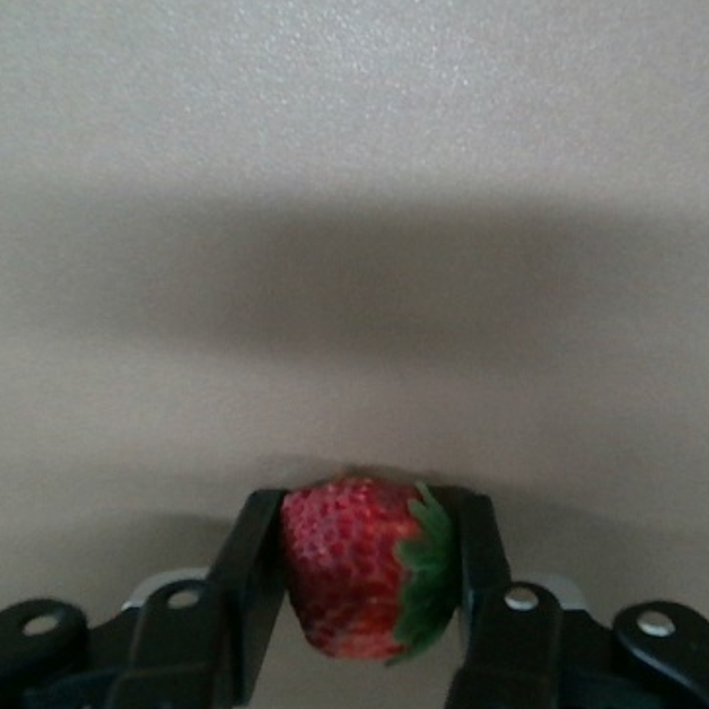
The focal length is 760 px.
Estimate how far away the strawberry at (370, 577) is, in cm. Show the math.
True span: about 3.2 cm
Edge pixels: (370, 476), (370, 661)
Span in pixels = 661 - 476 = 185 px
Distance from the camera = focal length * true span / span in pixels = 760 * 3.2 / 185 = 13.1 cm
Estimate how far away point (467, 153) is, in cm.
14.2
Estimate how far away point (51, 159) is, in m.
0.141
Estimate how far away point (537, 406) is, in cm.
14.9
